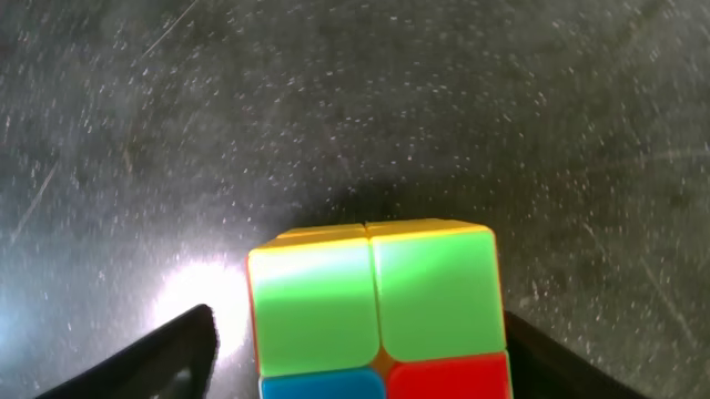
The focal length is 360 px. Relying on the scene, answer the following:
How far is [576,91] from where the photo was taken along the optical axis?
12.0cm

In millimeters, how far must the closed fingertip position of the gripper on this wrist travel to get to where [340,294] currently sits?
32

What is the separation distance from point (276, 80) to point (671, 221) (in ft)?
0.455

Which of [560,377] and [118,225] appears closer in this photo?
[560,377]

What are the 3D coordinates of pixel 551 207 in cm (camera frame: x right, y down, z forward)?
(6.6, 0.2, 11.9)

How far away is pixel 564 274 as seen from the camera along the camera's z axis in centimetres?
11.9

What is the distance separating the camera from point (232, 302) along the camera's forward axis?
118mm

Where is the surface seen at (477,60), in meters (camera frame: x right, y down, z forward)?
(0.041, -0.047, 0.120)

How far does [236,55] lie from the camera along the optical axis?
0.391ft

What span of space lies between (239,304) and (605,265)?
121 millimetres

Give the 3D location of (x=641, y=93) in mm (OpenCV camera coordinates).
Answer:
(96, -36, 120)

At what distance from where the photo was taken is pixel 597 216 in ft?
0.391

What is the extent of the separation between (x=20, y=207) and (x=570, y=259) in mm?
182

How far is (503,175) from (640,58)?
6.1 centimetres

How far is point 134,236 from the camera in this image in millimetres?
118

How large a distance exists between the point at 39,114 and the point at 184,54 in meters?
0.052

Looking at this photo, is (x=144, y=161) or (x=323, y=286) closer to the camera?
(x=323, y=286)

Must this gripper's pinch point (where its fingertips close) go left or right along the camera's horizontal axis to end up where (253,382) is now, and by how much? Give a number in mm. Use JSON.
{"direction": "left", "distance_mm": 18}

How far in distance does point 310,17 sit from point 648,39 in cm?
11.3

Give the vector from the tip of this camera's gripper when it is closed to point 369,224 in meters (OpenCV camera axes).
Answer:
(0.005, -0.024, 0.015)

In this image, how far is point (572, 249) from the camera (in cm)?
11.9

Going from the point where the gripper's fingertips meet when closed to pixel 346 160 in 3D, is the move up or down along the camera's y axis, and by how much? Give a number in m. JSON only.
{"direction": "up", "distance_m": 0.045}

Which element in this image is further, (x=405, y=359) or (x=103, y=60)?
(x=103, y=60)

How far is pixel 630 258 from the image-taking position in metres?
0.119

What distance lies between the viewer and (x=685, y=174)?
0.120 m
